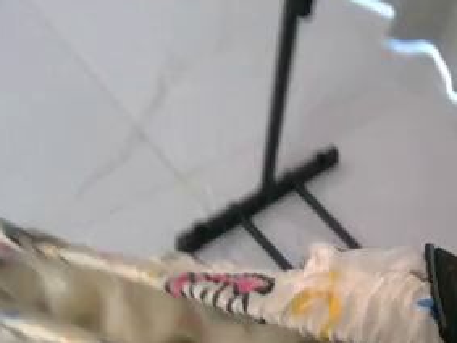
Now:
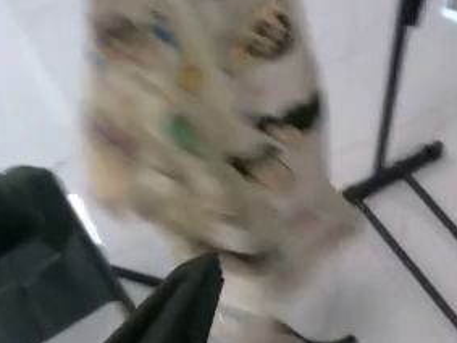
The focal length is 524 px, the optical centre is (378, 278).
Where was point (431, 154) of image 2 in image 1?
[325, 161]
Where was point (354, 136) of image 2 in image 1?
[235, 142]
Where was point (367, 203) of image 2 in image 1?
[255, 221]
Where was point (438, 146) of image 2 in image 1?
[332, 152]
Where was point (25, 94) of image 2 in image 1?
out of view
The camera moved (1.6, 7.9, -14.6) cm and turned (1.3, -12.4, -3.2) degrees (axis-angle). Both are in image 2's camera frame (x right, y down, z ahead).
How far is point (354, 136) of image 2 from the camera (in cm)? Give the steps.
Same point in image 1: (235, 142)
Lens distortion: small
Without the rotation = (235, 142) rotated by (-1.3, 12.4, 3.2) degrees = (359, 154)
Disparity in y = 154 - 136 = 18 px
Pixels from centre = 154 - 278 = -124 px
Depth = (focal length · move down - pixels from centre · move ahead) / disparity = (524 · 7.9 - (-124) · (-14.6)) / 18 = (4139.6 - 1810.4) / 18 = 2329.2 / 18 = 129.4 cm
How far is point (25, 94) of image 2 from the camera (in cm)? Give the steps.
Same point in image 1: out of view, so can't triangulate
Depth by eye ≈ 118.7 cm
